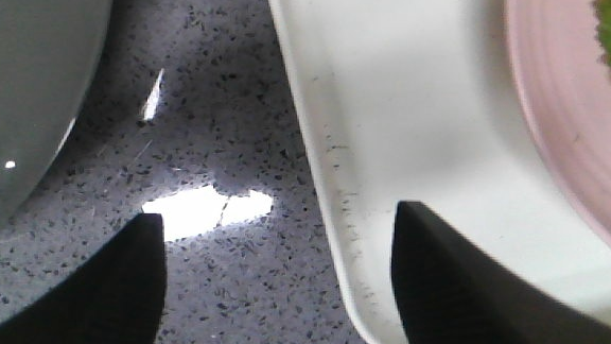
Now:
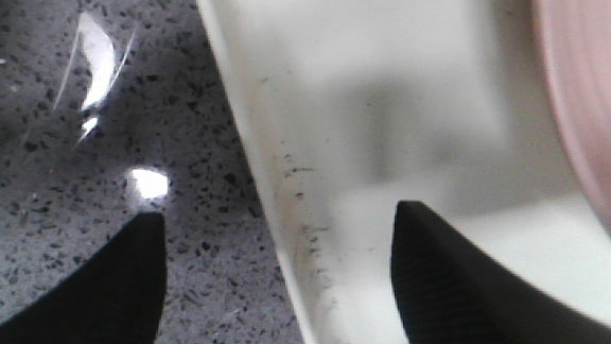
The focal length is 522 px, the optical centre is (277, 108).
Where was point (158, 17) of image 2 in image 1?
[240, 32]
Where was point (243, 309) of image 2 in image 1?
[288, 258]
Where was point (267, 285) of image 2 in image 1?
[308, 238]
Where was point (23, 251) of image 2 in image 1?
[126, 204]
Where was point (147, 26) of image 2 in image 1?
[232, 38]
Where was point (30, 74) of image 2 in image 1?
[146, 70]
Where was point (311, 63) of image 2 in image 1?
[349, 68]
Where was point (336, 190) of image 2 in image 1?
[364, 164]
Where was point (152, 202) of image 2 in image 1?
[225, 170]
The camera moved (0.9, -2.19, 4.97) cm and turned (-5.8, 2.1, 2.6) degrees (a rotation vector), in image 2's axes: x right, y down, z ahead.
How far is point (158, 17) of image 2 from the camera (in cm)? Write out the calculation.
Same point in image 1: (240, 32)
Lens distortion: small
With the camera's turn undone = (240, 32) rotated by (5.8, -2.1, -2.6) degrees = (215, -21)
Shift in x = 215 - 158 = 57 px
Pixels from centre = 215 - 277 = -62 px
Depth = (focal length · move right - pixels from centre · move ahead) / shift = (522 · 0.9 - (-62) · 4.97) / 57 = (469.8 - (-308.14)) / 57 = 777.94 / 57 = 13.6 cm
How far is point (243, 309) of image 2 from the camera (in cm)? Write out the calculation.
Same point in image 1: (288, 258)
Lens distortion: small
With the camera's turn undone = (288, 258) rotated by (5.8, -2.1, -2.6) degrees = (274, 202)
Shift in y = 202 - 309 = -107 px
Pixels from centre = 202 - 108 = 94 px
Depth = (focal length · move down - pixels from centre · move ahead) / shift = (522 · (-2.19) - 94 · 4.97) / (-107) = (-1143.18 - 467.18) / (-107) = -1610.36 / (-107) = 15.1 cm
